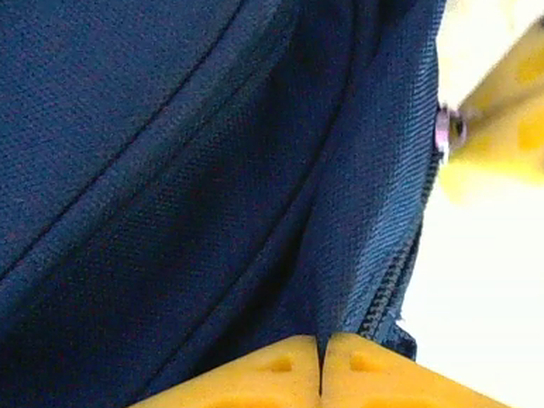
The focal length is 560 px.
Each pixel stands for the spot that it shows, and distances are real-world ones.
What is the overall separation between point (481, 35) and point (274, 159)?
0.147 metres

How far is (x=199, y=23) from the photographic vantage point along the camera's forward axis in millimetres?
100

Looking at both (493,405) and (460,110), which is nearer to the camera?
(493,405)

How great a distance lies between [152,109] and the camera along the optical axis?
9.9 cm

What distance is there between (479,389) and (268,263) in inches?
5.34

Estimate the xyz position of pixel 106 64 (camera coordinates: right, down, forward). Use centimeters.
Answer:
(-2.9, -2.5, 9.9)

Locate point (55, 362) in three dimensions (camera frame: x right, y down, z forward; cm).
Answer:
(-4.2, 3.1, 11.3)

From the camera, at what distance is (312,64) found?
0.117 m

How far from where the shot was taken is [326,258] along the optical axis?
9.8 cm

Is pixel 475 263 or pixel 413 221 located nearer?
pixel 413 221

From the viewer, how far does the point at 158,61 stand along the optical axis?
0.099 metres

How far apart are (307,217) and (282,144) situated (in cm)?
1.7

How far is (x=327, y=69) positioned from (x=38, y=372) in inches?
3.28

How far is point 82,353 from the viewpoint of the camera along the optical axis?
0.375 ft

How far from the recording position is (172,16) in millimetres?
100

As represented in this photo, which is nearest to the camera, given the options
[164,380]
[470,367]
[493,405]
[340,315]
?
[493,405]

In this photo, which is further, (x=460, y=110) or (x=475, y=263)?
(x=475, y=263)

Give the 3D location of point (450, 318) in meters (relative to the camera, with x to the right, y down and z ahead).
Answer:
(0.066, 0.042, 0.204)

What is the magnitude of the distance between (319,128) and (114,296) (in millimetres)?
53

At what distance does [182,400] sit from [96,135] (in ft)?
0.161

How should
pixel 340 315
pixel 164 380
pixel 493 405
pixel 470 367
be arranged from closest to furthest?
pixel 493 405 → pixel 340 315 → pixel 164 380 → pixel 470 367

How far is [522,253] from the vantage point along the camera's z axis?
0.712 feet

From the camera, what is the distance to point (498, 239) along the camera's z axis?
21.4 cm
